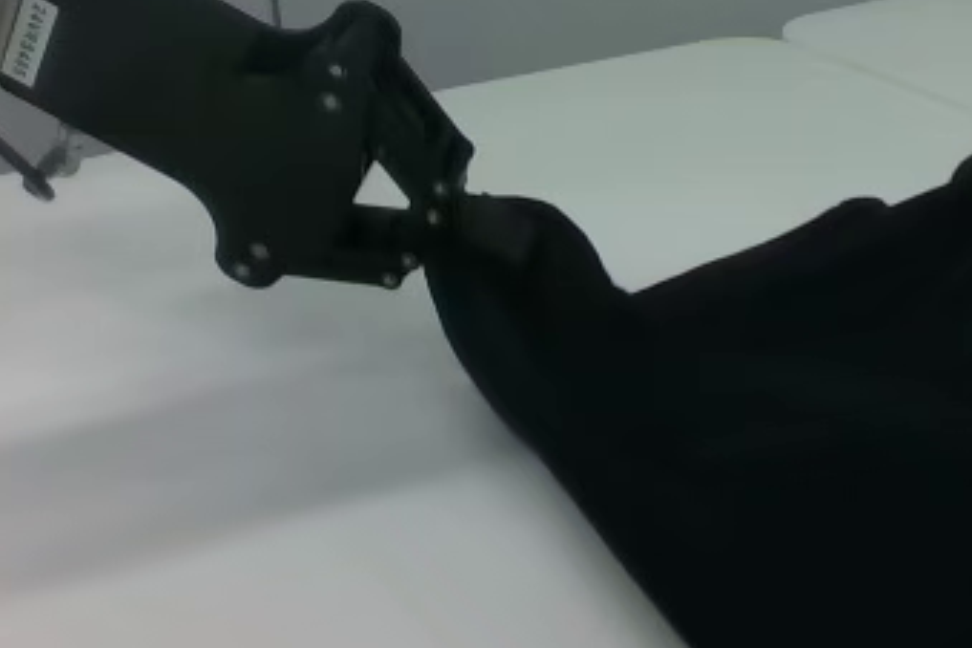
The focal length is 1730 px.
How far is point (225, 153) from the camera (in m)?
0.41
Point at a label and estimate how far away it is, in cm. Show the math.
Pixel: (35, 18)
Edge pixels: (15, 82), (42, 0)
Apparent size = √((42 - 15)² + (82 - 0)²) = 86 px
Real size ≈ 2.0 cm
Distance from the camera = focal length · real size / apparent size = 1730 · 2.0 / 86 = 40.2 cm
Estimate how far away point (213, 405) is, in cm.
47.3
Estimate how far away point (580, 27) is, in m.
0.86
